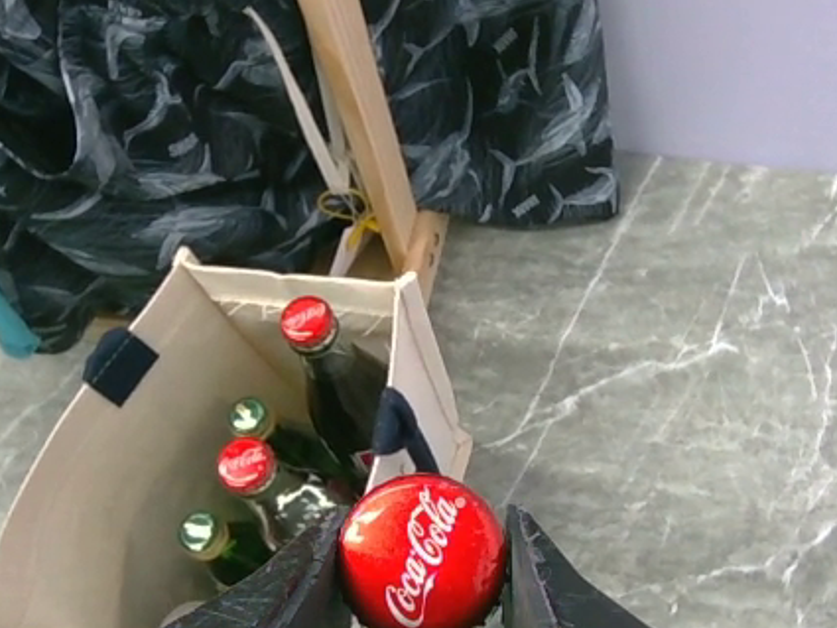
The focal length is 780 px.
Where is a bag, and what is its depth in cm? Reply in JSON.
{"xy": [91, 565], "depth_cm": 45.4}
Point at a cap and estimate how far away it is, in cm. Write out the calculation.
Position in the image: (424, 552)
Opposite edges: (339, 560), (505, 560)
Size in the image = 505 - 339 = 166 px
True size: about 2.6 cm
Distance from the camera = focal length * true size / size in the image = 780 * 2.6 / 166 = 12.2 cm
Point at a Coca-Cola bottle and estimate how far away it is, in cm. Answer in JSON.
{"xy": [345, 375], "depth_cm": 42.6}
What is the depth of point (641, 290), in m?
0.691
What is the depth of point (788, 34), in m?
0.599
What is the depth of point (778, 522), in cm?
60.1
